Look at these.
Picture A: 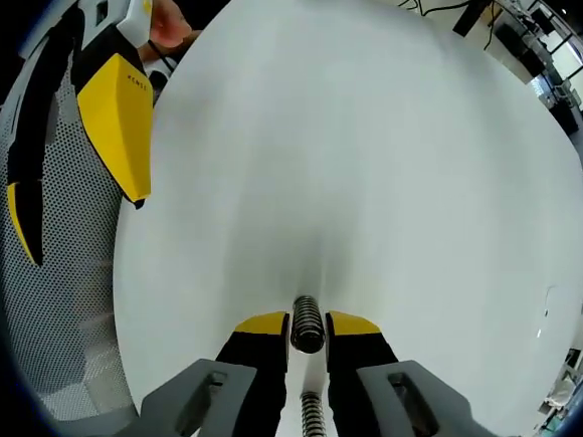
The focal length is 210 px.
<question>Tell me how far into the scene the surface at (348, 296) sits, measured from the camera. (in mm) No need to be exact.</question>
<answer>132 mm.</answer>
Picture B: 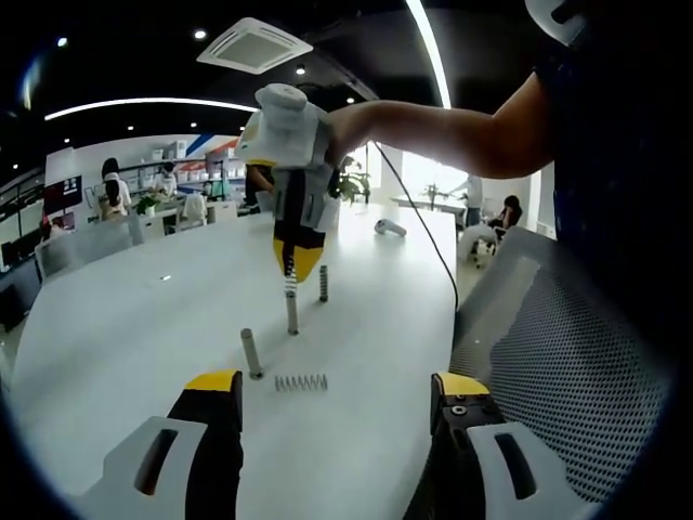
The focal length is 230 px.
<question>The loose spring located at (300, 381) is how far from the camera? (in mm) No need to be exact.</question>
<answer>213 mm.</answer>
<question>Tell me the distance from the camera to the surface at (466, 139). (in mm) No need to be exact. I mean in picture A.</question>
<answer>149 mm.</answer>
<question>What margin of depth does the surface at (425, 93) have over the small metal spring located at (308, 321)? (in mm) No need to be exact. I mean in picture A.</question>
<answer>56 mm.</answer>
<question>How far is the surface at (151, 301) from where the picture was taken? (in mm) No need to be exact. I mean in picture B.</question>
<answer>329 mm.</answer>
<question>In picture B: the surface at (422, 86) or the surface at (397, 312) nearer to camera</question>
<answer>The surface at (397, 312).</answer>
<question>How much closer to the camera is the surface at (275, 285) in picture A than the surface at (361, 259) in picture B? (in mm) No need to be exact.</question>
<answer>449 mm.</answer>
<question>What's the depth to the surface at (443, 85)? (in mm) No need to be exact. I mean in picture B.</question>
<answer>2540 mm.</answer>
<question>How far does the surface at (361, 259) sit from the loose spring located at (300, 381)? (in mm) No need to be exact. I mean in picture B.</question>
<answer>406 mm.</answer>
